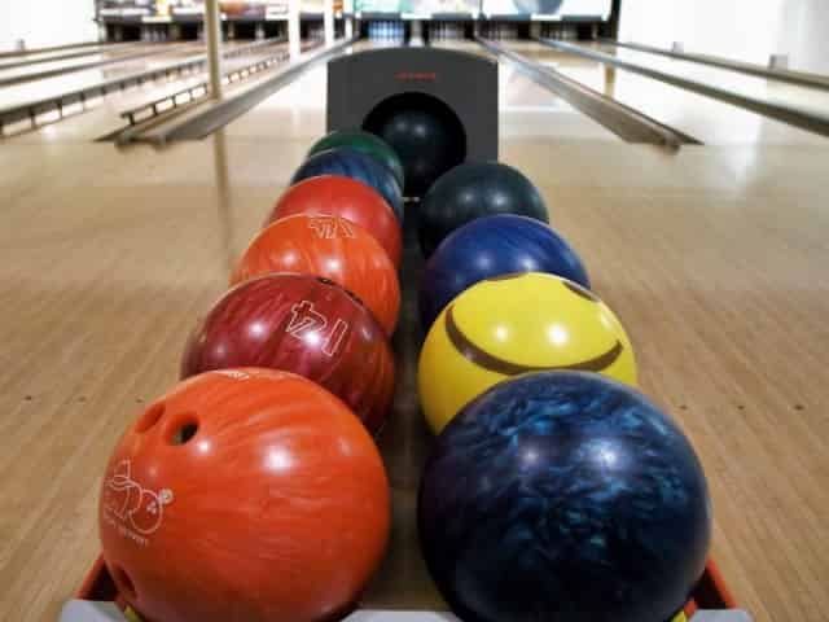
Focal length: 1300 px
Judging from the image, the bowling ball seen at (516, 340) is about 0.2 metres long.
Of the two, the bowling ball seen at (516, 340) and the blue bowling ball seen at (494, 258), the one nearest the camera is the bowling ball.
The actual length of the dark red bowling ball seen at (298, 338) is close to 0.2 metres.
At full length, the orange bowling ball seen at (327, 259) measures close to 0.2 metres.
When the dark red bowling ball seen at (298, 338) and the orange bowling ball seen at (327, 259) are compared by camera distance, the farther is the orange bowling ball.
